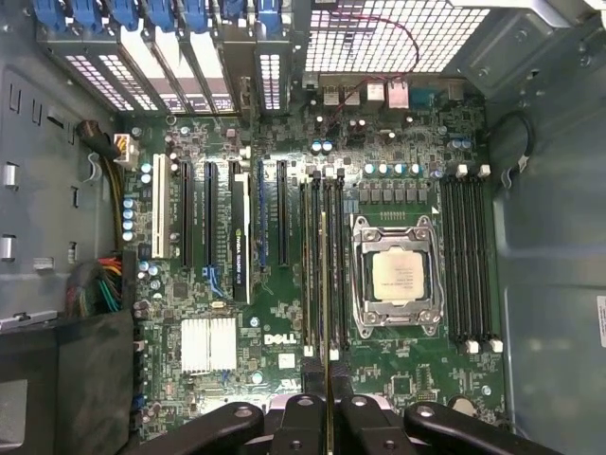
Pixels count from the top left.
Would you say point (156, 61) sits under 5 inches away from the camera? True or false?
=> False
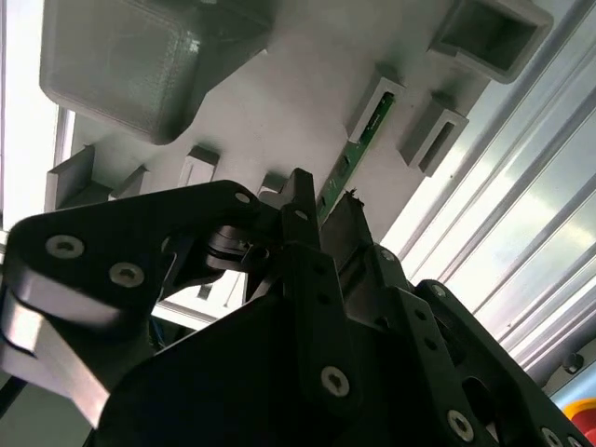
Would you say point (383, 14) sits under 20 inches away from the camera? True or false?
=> True
